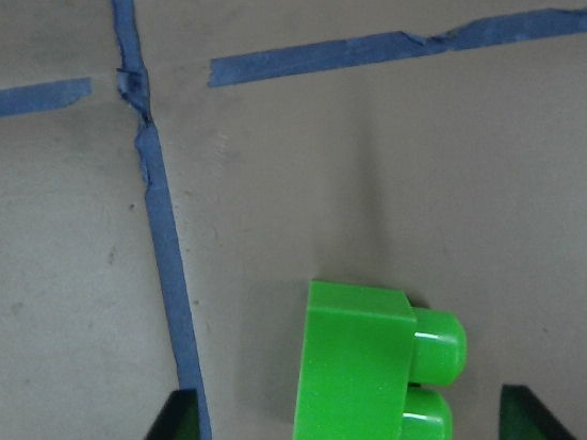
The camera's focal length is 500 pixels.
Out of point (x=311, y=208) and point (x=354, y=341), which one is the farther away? point (x=311, y=208)
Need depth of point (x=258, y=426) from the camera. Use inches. 8.3
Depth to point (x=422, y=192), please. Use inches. 7.5
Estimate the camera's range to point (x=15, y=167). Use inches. 7.9
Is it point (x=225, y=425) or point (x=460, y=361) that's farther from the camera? point (x=225, y=425)
